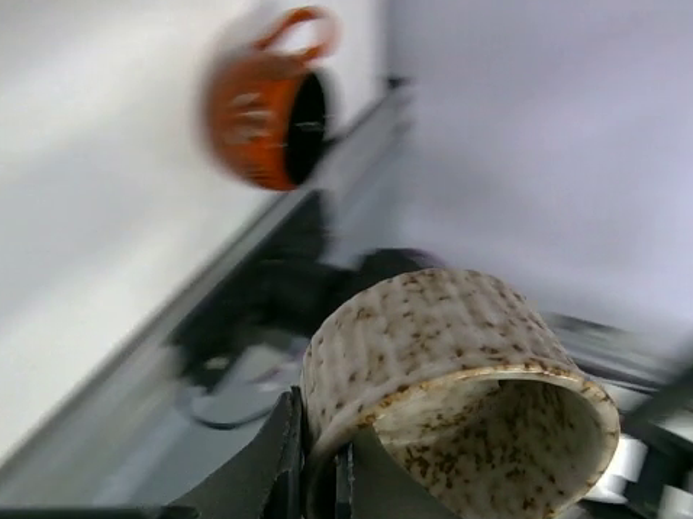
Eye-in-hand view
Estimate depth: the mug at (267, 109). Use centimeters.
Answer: In this image, the depth of the mug at (267, 109) is roughly 31.8 cm.
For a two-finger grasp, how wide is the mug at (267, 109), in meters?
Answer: The span of the mug at (267, 109) from edge to edge is 0.077 m.
